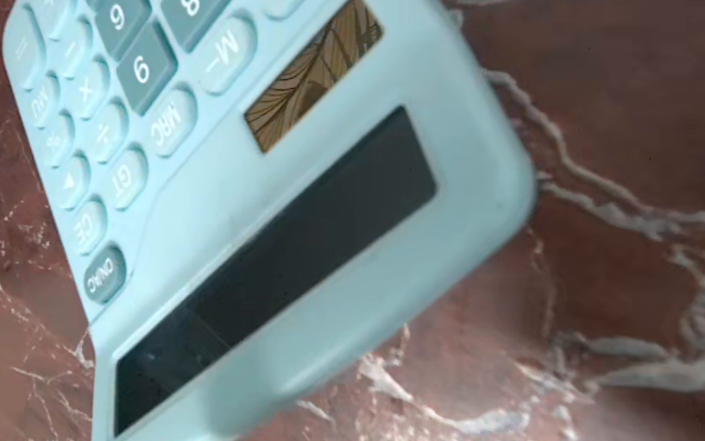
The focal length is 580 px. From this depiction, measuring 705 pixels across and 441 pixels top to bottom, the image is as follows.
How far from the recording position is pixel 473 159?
8.6 centimetres

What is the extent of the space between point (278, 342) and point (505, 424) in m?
0.056

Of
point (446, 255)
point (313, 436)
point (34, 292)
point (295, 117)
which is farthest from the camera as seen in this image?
point (34, 292)

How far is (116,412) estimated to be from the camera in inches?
5.28

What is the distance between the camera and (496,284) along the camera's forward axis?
128 mm

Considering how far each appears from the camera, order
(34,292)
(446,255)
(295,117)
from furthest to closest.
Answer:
(34,292), (295,117), (446,255)

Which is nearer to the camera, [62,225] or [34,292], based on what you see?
[62,225]

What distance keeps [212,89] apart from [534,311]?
3.05 inches

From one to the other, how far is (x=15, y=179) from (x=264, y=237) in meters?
0.145

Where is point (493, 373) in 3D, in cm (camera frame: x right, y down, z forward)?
(2.7, 2.9, 13.1)

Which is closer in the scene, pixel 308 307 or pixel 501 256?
pixel 308 307

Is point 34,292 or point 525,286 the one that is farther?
point 34,292

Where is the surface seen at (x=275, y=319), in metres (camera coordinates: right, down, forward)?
(-0.014, 0.016, 0.104)

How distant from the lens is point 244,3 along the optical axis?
0.380 ft

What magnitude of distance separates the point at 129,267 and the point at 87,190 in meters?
0.026

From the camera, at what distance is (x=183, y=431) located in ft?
0.375

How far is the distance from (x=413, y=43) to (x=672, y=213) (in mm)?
52

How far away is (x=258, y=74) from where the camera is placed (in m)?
0.115

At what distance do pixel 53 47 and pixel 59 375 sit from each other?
4.66 inches

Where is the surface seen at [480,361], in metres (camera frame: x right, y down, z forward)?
(0.025, 0.027, 0.132)

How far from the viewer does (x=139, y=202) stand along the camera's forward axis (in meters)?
0.137

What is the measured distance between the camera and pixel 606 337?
0.396 ft

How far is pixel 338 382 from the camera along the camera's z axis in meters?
0.149
